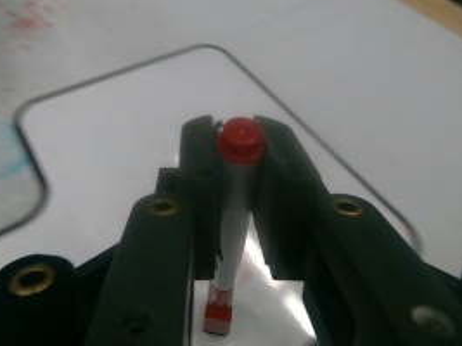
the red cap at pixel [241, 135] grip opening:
1.1cm
